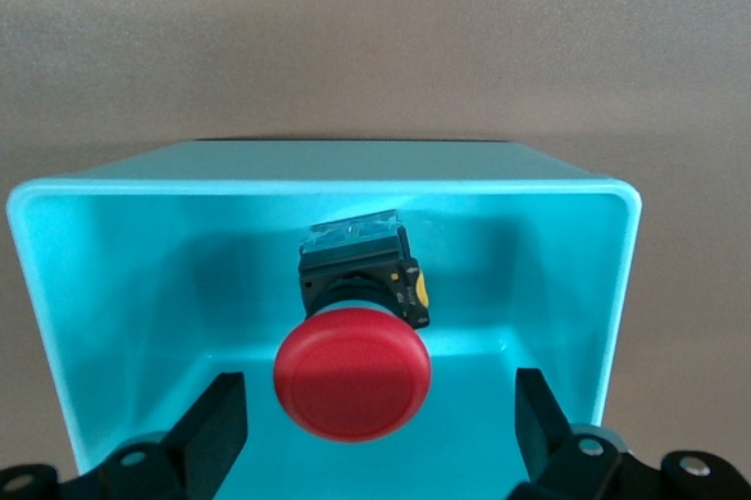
Question: For the fingertips to meet the cyan bin at [617, 269], what sideways, vertical and forward/back shift is required? Give it in centimeters.
Answer: 6.2 cm to the right / 4.7 cm up / 3.5 cm back

Question: Tell me the horizontal and vertical moves to align the end effector with the red button at [353, 372]. Give it in centimeters.
Answer: 0.4 cm to the left / 2.4 cm up

Question: Tell me how far into the scene the red button at [353, 372] sits, measured from the camera. Give it in centimeters.
Answer: approximately 11.9 cm

